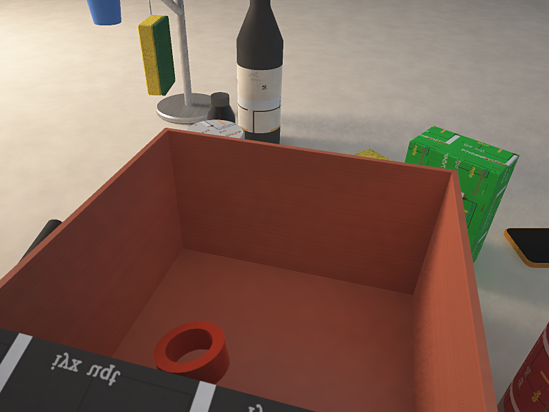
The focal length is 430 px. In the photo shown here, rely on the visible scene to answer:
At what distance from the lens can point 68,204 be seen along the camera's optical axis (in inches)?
24.69

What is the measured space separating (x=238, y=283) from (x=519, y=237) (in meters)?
0.39

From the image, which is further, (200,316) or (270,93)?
(270,93)

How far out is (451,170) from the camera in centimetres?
40.3

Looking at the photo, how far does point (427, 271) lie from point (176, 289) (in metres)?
0.28

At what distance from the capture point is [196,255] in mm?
542

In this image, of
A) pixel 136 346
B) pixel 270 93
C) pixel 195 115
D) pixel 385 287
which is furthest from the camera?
pixel 195 115

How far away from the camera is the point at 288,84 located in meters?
1.05

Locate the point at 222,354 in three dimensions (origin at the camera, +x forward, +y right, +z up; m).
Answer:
(0.278, -0.034, -0.097)

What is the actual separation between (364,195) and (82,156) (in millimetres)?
528

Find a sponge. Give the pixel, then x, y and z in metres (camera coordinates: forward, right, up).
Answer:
[157,54], at (0.619, -0.170, 0.219)

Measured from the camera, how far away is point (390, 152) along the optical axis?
30.79 inches

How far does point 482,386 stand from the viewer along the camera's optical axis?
22.4 cm

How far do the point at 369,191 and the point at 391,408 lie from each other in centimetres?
20.4

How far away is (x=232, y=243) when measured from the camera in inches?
20.68

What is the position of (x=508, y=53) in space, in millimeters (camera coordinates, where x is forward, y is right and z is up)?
(1314, 720, 467)

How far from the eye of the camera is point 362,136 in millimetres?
831

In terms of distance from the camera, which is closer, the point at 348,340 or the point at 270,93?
the point at 348,340
